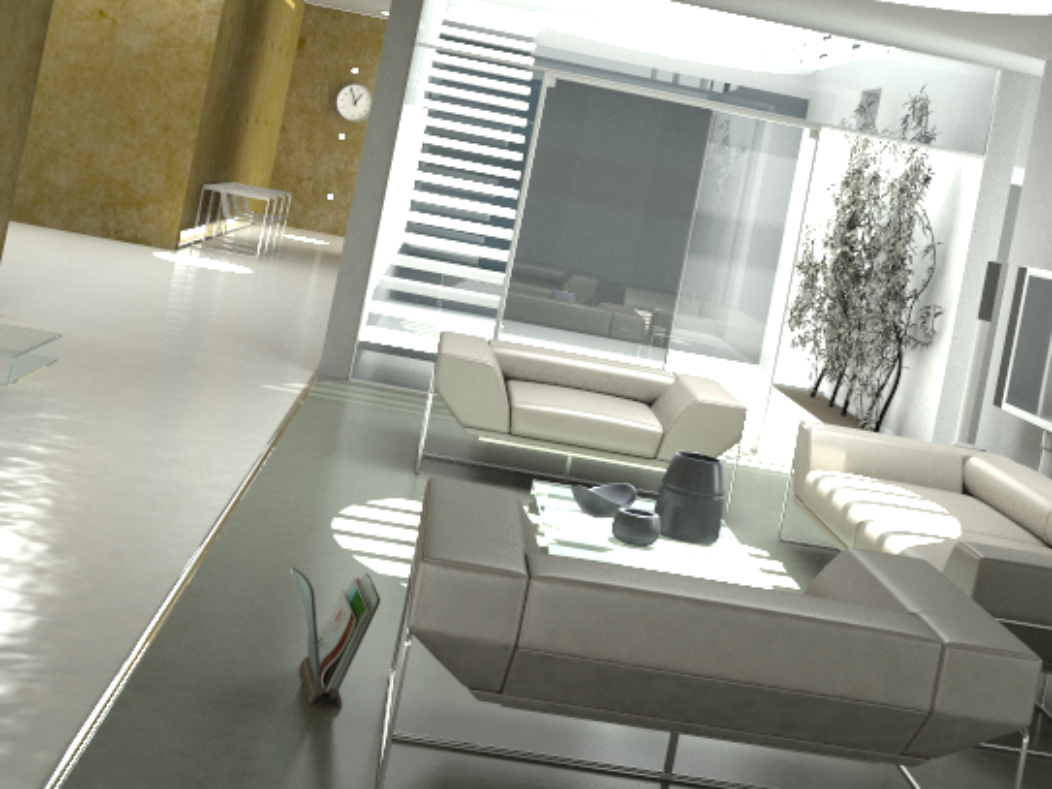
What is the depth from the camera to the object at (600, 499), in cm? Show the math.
Opposite edges: (573, 498), (637, 493)
Physical size across the view ≈ 24.8 cm
Size in the image = √((637 - 573)² + (498 - 493)²) = 64 px
Focal length ≈ 1720 px
Depth = focal length × physical size / size in the image = 1720 × 24.8 / 64 = 666.5 cm
